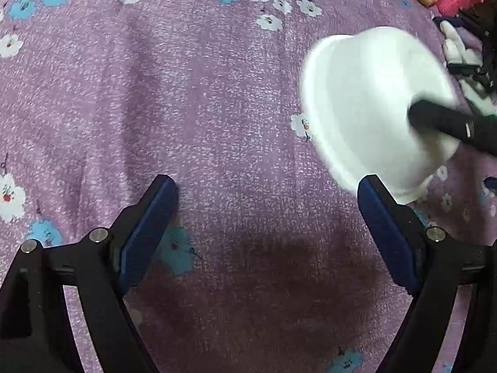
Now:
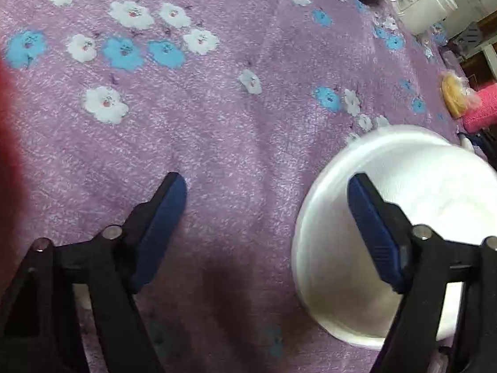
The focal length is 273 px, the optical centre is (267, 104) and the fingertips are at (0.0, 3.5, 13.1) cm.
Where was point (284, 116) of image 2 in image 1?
[167, 13]
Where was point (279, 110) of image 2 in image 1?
[160, 10]
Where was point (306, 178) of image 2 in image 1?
[195, 63]
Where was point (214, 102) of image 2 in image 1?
[91, 17]
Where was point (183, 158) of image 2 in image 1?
[63, 65]
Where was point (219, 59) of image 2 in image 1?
out of view
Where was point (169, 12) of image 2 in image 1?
out of view
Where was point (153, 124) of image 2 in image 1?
[41, 47]
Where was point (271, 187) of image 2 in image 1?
[153, 74]
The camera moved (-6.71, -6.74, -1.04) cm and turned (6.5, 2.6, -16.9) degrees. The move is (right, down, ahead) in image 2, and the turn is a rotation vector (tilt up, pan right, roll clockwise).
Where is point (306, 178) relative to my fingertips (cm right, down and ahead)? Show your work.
In image 1: (195, 63)
Lens distortion: small
Without the rotation = (195, 63) rotated by (-6.5, -2.6, 16.9) degrees = (193, 73)
Disparity in x = 193 - 306 = -113 px
Pixels from centre = 193 - 267 = -74 px
Depth = (focal length * move right - pixels from centre * move ahead) / disparity = (273 * (-6.71) - (-74) * (-1.04)) / (-113) = (-1831.83 - 76.96) / (-113) = -1908.79 / (-113) = 16.9 cm
Right of the camera ≈ 2.5 cm
Down from the camera ≈ 4.8 cm
Offset = (right, down, depth) - fingertips = (2.5, 4.8, 16.9) - (0.0, 3.5, 13.1) = (2.5, 1.3, 3.8) cm
Between the fingers? no
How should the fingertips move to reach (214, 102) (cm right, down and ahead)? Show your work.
In image 1: (91, 17)
Lens distortion: too large to triangulate
Depth by eye ≈ 15.0 cm
Right of the camera = (x - centre x) * depth / focal length = (214 - 267) * 15.0 / 273 = -2.9 cm
Down from the camera = (y - centre y) * depth / focal length = (102 - 104) * 15.0 / 273 = -0.1 cm
Offset = (right, down, depth) - fingertips = (-2.9, -0.1, 15.0) - (0.0, 3.5, 13.1) = (-2.9, -3.6, 1.9) cm
Between the fingers? no
